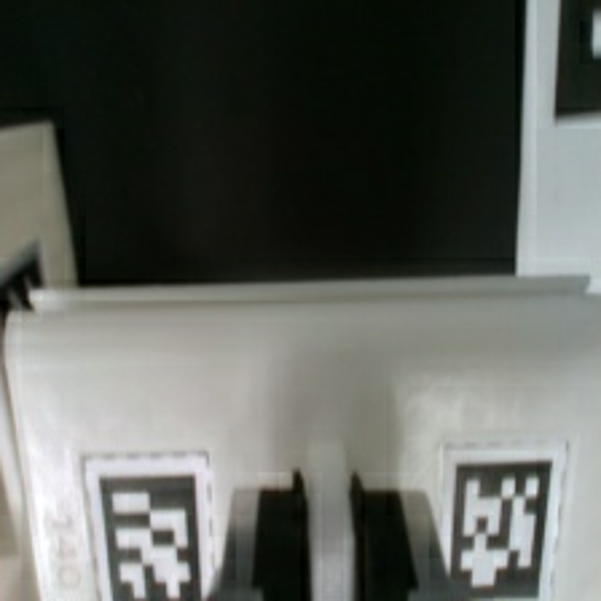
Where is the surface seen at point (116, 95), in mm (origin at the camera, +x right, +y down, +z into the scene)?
(-64, -38, 144)

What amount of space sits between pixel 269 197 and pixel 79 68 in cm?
6.7

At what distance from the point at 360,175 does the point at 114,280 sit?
0.301 feet

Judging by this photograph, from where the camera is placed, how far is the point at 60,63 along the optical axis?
0.464ft

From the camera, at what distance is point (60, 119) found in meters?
0.144

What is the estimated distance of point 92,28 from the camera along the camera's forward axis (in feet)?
0.459

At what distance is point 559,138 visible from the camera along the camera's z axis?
0.153 meters

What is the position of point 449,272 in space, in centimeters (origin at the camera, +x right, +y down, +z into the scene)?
(5.4, -0.5, 16.0)

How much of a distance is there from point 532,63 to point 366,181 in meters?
0.061

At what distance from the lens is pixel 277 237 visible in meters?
0.155

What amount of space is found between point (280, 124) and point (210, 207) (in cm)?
3.0

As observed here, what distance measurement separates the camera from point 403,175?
153 mm

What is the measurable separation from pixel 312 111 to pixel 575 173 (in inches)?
3.82

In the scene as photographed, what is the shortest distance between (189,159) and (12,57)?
6.0cm

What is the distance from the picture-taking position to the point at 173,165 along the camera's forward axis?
0.149 meters

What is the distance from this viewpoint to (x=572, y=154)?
154 millimetres

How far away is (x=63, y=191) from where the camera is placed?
149mm

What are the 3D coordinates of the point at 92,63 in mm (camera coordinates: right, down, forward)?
(-71, -44, 142)
